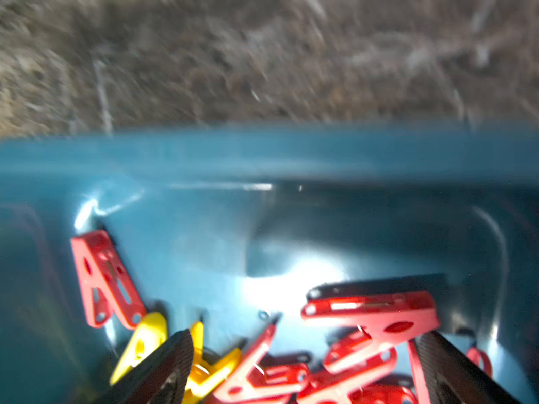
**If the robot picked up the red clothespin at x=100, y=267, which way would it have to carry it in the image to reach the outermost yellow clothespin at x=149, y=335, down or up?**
down

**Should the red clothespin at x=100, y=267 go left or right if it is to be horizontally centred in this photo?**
right

